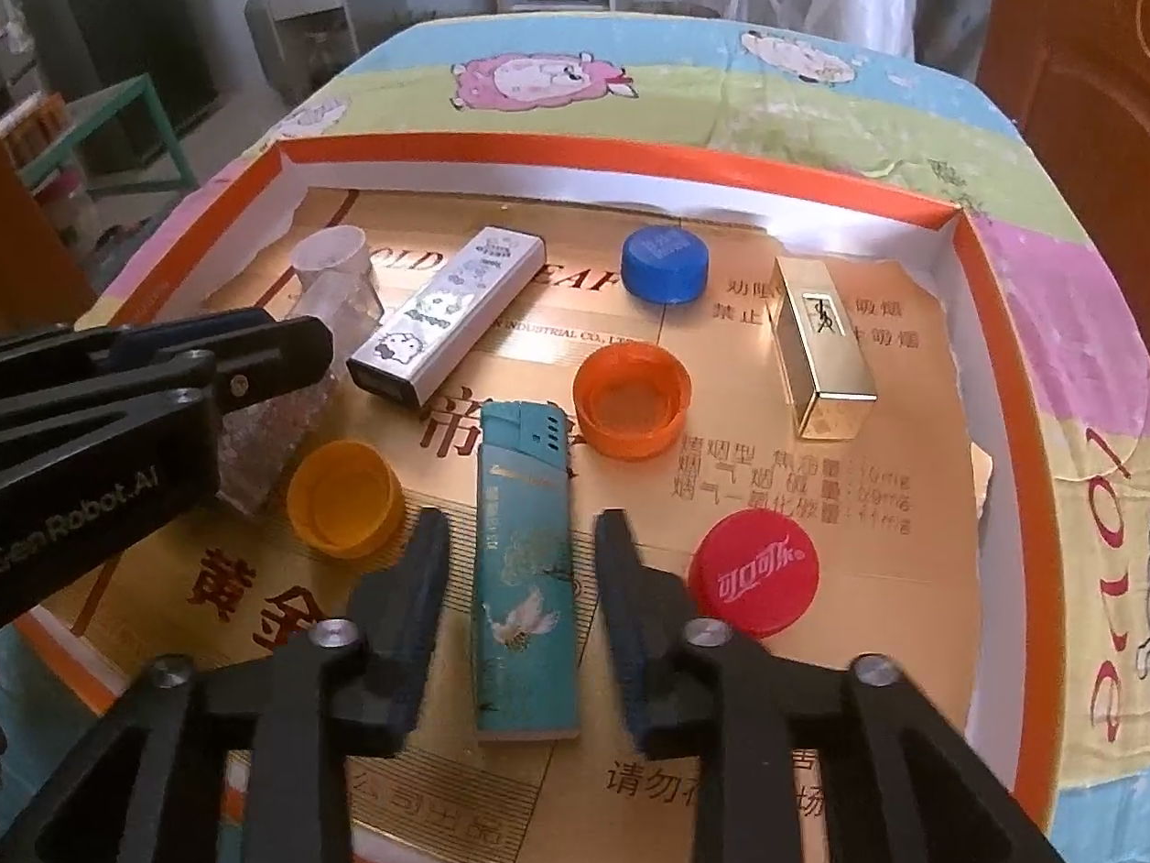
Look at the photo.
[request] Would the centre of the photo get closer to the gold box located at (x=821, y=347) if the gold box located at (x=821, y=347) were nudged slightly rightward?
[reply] no
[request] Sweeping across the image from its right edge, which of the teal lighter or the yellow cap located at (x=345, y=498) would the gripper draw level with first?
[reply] the teal lighter
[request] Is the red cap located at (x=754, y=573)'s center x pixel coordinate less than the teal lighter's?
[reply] no
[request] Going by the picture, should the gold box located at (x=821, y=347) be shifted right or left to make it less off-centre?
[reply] left
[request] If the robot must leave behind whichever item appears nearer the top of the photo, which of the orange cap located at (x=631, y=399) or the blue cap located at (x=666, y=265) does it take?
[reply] the orange cap
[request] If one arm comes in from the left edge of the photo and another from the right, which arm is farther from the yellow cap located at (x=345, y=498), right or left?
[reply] right
